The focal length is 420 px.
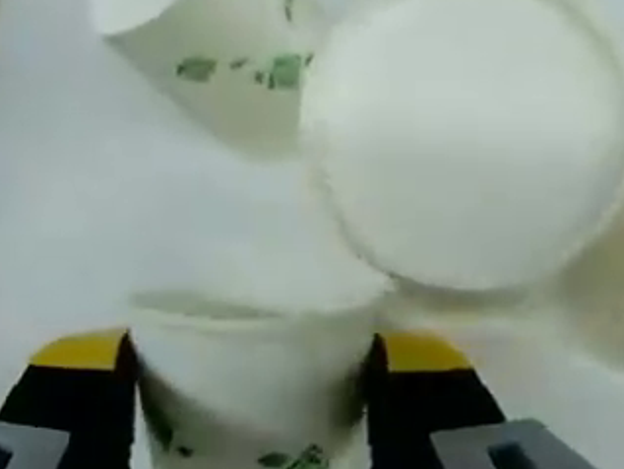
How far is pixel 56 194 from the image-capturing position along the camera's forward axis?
212 mm

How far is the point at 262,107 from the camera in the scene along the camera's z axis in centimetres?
12.4

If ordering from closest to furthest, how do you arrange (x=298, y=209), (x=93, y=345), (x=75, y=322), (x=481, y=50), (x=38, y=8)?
(x=481, y=50) < (x=93, y=345) < (x=298, y=209) < (x=75, y=322) < (x=38, y=8)

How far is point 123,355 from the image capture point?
95 millimetres

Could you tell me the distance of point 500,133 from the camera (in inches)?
2.03

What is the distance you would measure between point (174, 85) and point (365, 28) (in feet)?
0.224

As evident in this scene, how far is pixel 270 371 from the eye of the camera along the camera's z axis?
0.087m

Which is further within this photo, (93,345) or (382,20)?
(93,345)

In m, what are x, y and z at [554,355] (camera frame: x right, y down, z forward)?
(0.077, 0.041, 0.113)

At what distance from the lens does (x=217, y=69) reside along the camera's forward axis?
101mm

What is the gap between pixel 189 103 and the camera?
117 mm

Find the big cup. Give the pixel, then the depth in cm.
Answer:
[467, 150], 5.3 cm

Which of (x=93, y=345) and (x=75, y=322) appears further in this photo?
(x=75, y=322)

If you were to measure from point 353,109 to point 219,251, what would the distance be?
0.115 m

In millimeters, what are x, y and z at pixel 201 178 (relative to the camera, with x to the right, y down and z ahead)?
(-47, -23, 172)

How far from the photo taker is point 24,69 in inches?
10.28

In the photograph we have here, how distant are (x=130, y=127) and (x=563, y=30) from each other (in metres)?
0.198
